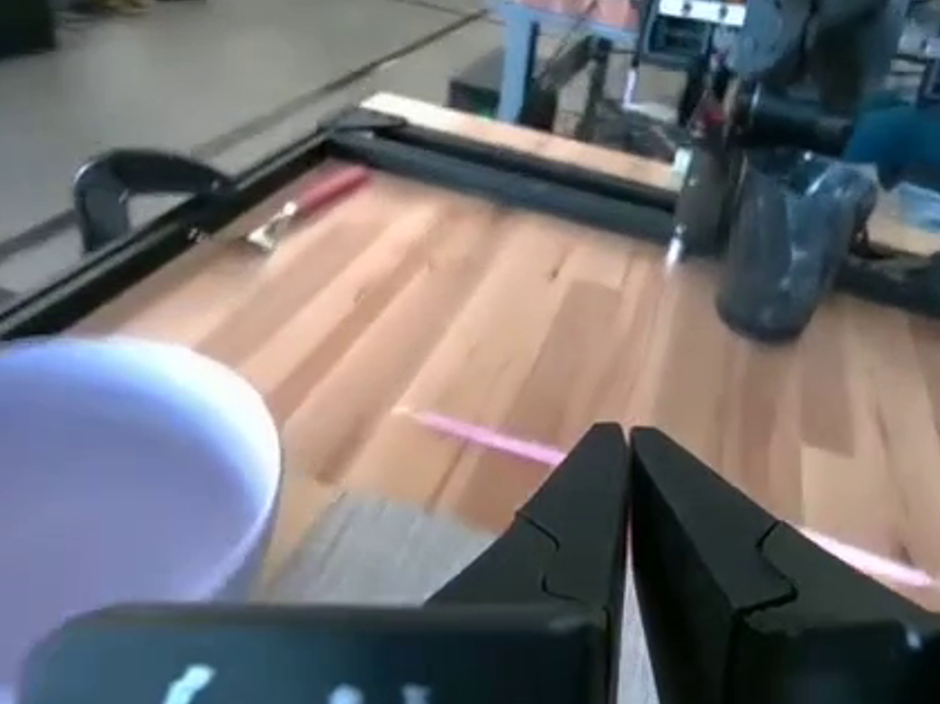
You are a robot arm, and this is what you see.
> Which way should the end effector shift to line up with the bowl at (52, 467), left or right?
Left.
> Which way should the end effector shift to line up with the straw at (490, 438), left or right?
Left.
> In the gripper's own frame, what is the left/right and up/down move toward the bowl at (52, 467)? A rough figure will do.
Left by 9 inches, then down by 4 inches.
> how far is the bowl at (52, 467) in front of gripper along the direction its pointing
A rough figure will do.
Around 6 inches.
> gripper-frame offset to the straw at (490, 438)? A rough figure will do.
Left by 2 inches, then down by 6 inches, then forward by 11 inches.
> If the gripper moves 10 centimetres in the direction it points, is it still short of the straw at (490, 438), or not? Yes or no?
Yes.
